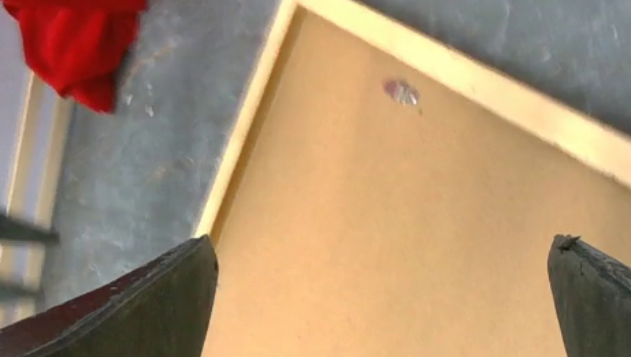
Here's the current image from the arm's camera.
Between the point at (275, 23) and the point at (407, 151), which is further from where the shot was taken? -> the point at (275, 23)
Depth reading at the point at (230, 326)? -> 15.3 in
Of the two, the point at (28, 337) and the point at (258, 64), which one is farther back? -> the point at (258, 64)
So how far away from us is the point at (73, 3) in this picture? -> 19.3 in
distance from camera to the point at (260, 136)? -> 15.0 in
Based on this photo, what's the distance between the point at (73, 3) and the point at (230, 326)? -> 11.3 in
